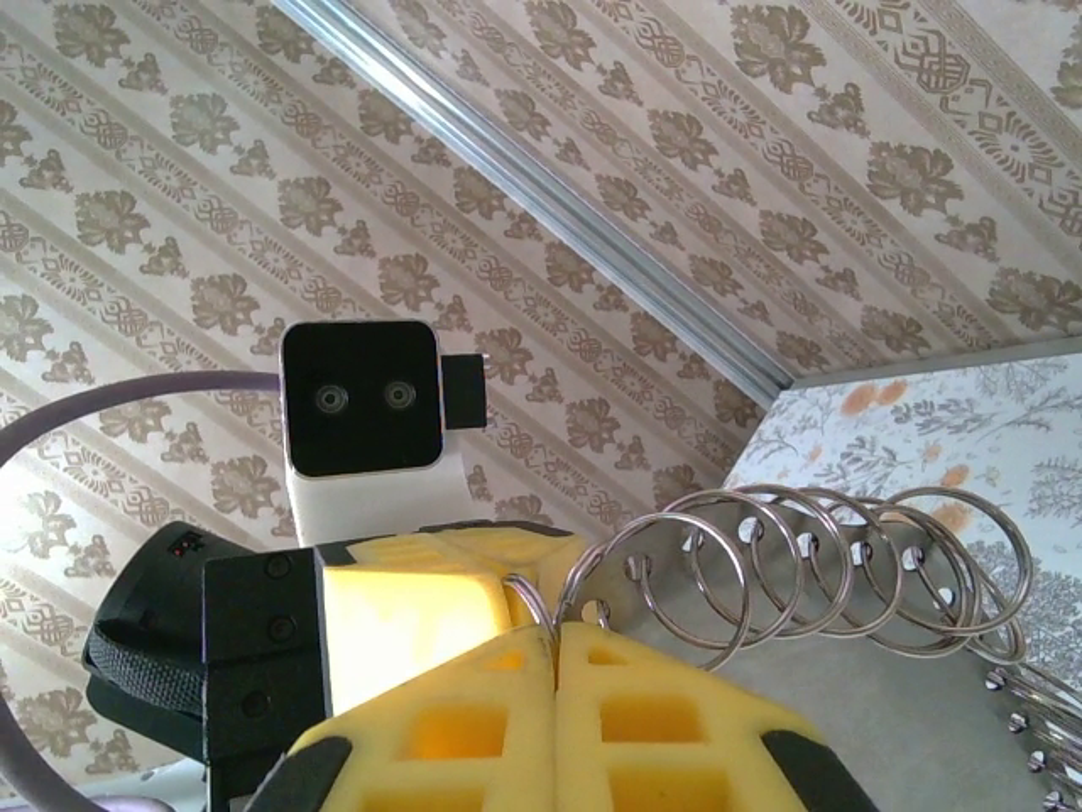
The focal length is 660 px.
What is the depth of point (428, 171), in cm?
76.3
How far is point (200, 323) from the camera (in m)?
0.69
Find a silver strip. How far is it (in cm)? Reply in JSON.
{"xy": [335, 24], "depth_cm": 72.1}
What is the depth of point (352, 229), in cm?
73.8
